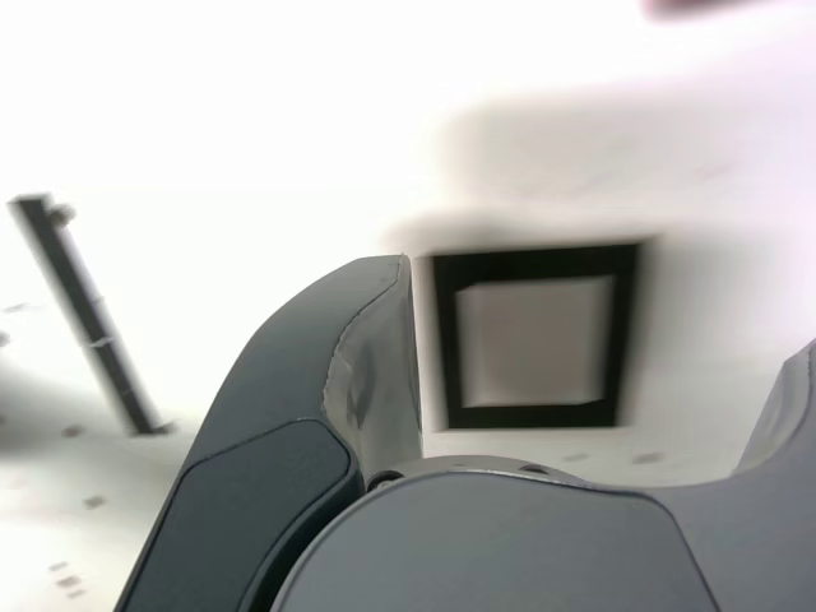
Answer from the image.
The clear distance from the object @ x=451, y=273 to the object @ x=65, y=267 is 6.8 inches.
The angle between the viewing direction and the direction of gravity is 30 degrees.
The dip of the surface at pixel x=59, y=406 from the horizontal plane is 0 degrees.
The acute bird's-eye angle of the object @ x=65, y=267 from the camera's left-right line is 82 degrees.
